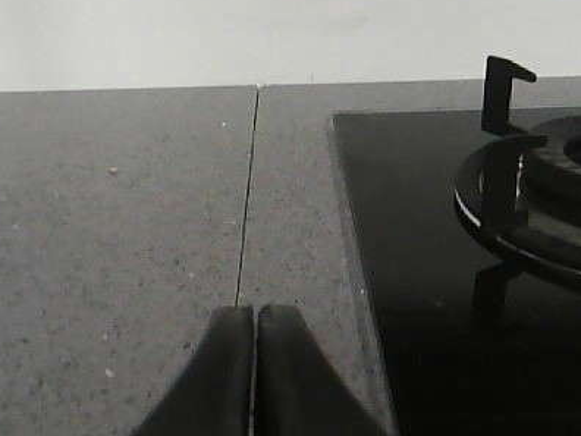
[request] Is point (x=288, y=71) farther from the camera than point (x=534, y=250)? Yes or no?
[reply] yes
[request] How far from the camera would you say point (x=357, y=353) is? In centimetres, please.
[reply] 29.3 centimeters
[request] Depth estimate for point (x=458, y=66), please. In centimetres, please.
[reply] 63.0 centimeters
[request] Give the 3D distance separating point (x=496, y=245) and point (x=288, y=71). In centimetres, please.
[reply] 32.8 centimeters
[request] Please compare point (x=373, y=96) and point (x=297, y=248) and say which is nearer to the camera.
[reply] point (x=297, y=248)
